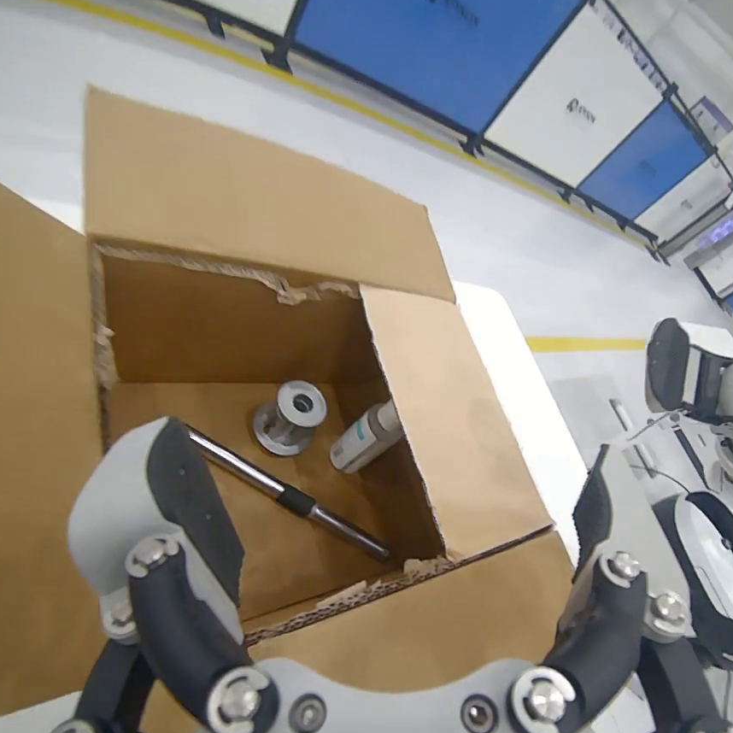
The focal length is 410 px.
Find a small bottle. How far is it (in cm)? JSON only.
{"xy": [360, 438], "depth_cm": 38.7}
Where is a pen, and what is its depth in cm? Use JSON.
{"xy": [315, 510], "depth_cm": 38.6}
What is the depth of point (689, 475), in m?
2.568
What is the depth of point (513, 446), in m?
0.357
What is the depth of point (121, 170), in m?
0.244
